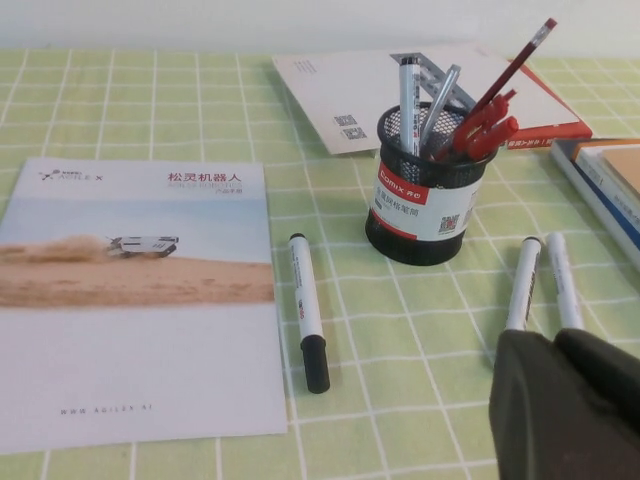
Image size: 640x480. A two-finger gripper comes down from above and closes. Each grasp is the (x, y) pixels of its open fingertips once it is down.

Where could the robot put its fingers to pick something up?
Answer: [[282, 309], [331, 307]]

